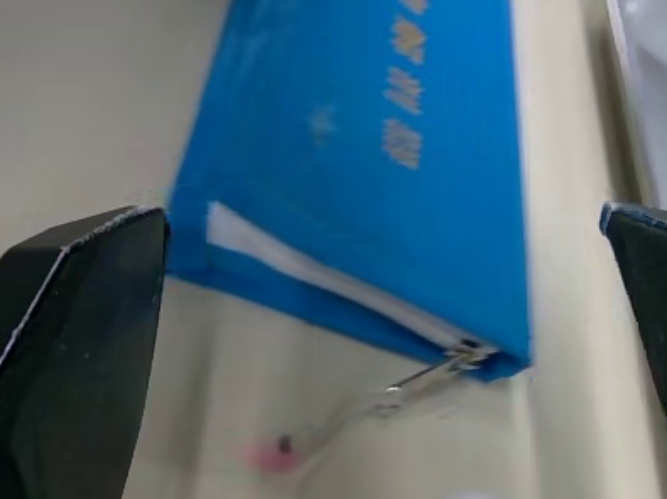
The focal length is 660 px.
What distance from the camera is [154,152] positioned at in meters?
0.135

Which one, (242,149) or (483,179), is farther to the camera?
(483,179)

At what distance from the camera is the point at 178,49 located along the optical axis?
149 mm

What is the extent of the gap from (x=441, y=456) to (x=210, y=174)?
0.263 ft

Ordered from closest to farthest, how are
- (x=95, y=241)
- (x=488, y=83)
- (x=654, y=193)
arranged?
(x=95, y=241) < (x=488, y=83) < (x=654, y=193)

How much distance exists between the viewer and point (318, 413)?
13.5 centimetres

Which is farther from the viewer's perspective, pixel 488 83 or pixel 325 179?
pixel 488 83

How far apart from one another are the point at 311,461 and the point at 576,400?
3.28 inches

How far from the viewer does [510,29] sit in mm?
200

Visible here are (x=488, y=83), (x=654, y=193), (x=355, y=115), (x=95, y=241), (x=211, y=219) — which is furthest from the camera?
(x=654, y=193)

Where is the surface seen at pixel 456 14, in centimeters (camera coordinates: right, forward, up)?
(3.5, 18.2, 6.6)

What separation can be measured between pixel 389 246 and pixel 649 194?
0.135 m

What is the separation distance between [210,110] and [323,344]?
0.176 feet

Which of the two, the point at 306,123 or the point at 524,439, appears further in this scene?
the point at 524,439

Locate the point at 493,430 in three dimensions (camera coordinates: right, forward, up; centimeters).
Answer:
(3.7, 15.8, -4.1)

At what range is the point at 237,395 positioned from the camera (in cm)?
12.6

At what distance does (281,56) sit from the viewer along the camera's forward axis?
13.1 cm

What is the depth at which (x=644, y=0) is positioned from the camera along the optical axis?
0.289 metres

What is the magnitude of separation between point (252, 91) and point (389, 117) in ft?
0.118

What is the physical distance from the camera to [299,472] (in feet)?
0.420

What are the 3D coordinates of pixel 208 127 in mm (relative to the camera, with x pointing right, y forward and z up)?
(-24, 123, 23)

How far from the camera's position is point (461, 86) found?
171mm

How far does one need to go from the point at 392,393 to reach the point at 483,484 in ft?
0.095
